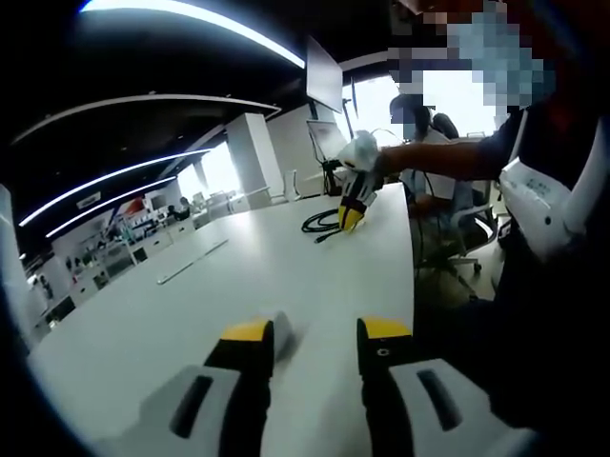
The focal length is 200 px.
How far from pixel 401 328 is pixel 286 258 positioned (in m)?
0.325

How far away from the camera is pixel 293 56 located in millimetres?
2053

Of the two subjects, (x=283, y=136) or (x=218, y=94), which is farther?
(x=283, y=136)

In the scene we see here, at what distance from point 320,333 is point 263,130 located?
5.053 meters

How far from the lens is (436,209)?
76.8cm

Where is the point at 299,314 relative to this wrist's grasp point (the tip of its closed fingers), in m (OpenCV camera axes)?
(-0.011, 0.054, 0.104)

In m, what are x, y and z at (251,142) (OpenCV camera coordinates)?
(-1.345, -1.942, 4.127)

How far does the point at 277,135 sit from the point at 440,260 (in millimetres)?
5380

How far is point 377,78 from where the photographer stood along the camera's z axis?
3500 mm

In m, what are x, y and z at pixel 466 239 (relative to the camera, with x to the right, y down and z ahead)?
(0.733, 0.053, 0.738)

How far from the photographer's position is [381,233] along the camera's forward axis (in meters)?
0.376

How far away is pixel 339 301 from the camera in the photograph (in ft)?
0.757

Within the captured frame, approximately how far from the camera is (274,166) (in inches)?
185.09

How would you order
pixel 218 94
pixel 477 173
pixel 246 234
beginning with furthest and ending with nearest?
pixel 218 94 > pixel 246 234 > pixel 477 173

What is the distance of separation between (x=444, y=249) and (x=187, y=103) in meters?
4.061

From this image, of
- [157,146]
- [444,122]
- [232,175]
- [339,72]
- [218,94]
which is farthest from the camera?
[232,175]

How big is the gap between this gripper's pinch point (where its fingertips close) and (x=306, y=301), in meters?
0.133

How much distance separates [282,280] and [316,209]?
1.412 ft

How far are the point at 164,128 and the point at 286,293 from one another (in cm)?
449.3

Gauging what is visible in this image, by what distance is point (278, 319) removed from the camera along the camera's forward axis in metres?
0.180

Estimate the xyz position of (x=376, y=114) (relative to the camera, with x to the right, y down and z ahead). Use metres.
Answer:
(1.502, -2.572, 3.868)

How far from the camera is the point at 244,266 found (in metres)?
0.416

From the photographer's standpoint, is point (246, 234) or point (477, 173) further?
point (246, 234)

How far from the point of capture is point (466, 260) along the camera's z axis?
41.07 inches

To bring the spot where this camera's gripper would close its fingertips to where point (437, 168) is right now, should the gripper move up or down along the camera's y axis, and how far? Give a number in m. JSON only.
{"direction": "up", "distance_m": 0.177}

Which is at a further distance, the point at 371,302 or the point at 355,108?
the point at 355,108

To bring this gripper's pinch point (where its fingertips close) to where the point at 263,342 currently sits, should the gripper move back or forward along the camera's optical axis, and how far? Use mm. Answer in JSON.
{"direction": "back", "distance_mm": 40}
